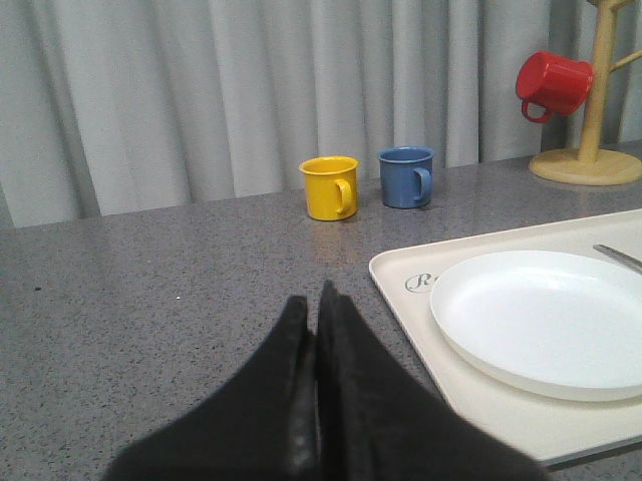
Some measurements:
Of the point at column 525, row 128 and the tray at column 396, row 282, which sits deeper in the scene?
The point at column 525, row 128
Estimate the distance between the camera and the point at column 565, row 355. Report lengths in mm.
358 mm
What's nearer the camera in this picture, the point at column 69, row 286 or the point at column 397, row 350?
The point at column 397, row 350
